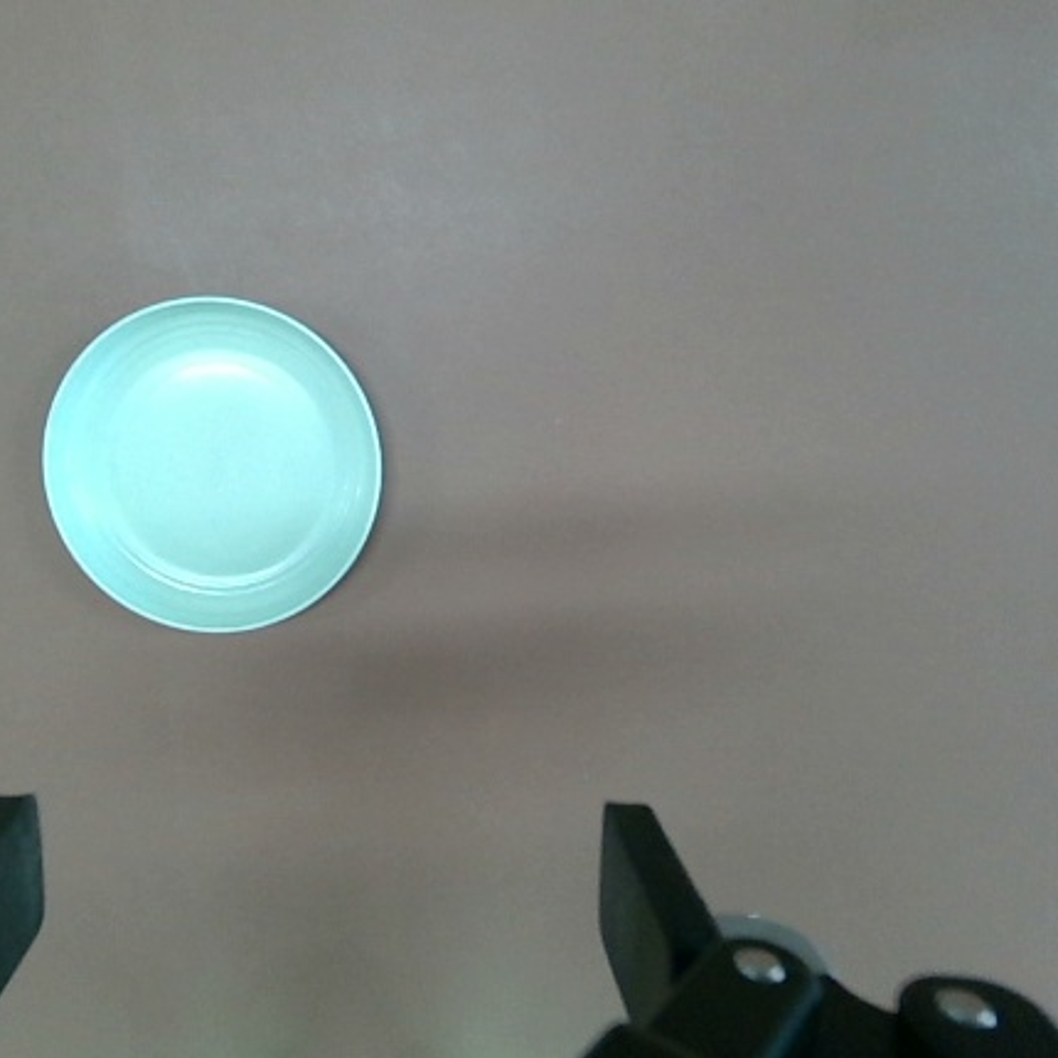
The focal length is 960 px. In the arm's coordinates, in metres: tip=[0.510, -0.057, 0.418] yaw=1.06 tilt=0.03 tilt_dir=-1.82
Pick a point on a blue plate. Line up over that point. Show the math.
Blue plate: pixel (215, 446)
Where the gripper would land: (389, 489)
Gap right in the picture ≈ -0.105 m
Gap up in the picture ≈ 0.027 m
Picture right, in the arm's axes = (cos(yaw), sin(yaw)) = (cos(1.06), sin(1.06)) = (0.489, 0.872)
Picture up, in the arm's axes = (-sin(yaw), cos(yaw)) = (-0.872, 0.489)
Move = gap right × picture right + gap up × picture up = -0.105 × (0.489, 0.872) + 0.027 × (-0.872, 0.489) = (-0.075, -0.078) m
Target = tip + move = (0.510, -0.057) + (-0.075, -0.078) = (0.435, -0.135) m
Distance to move = √((-0.075)² + (-0.078)²) = 0.108 m
Already lined up (within 0.02 m)? 0.108 ≥ 0.02, so no
